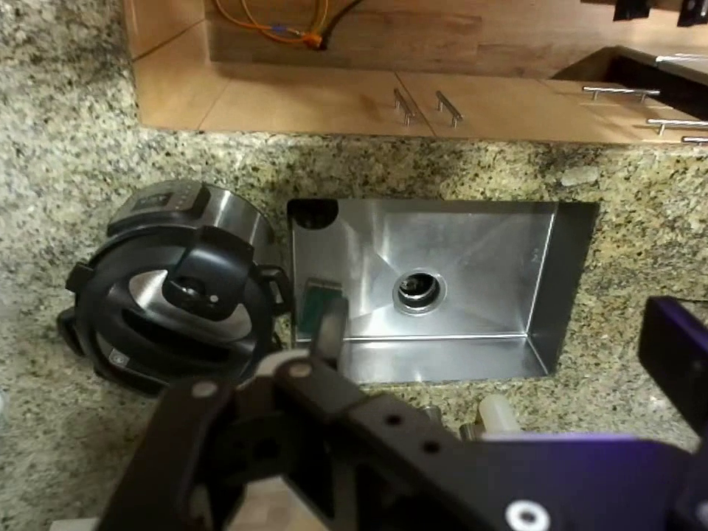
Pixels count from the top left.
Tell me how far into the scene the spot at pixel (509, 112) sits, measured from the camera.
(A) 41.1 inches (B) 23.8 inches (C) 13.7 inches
A
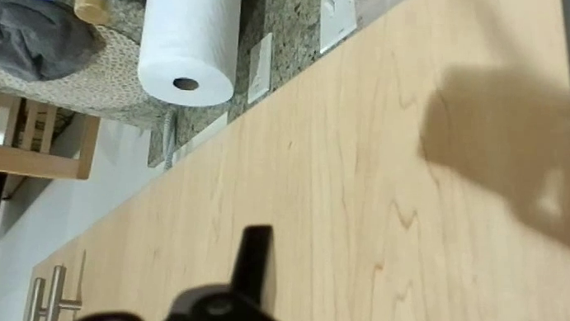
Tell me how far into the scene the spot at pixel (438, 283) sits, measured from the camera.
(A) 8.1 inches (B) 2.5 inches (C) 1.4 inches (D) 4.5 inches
A
